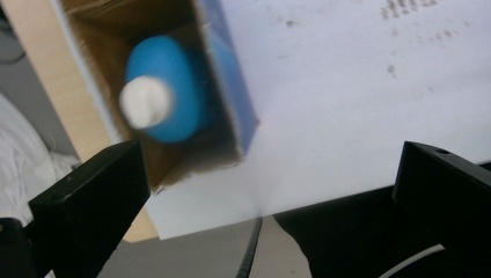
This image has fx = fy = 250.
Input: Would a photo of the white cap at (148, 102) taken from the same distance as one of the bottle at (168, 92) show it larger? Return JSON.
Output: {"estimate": "no"}
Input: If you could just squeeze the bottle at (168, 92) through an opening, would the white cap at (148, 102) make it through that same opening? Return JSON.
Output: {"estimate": "yes"}
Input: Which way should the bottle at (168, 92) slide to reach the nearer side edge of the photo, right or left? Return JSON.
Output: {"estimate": "left"}
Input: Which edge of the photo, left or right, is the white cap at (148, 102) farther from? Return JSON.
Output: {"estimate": "right"}
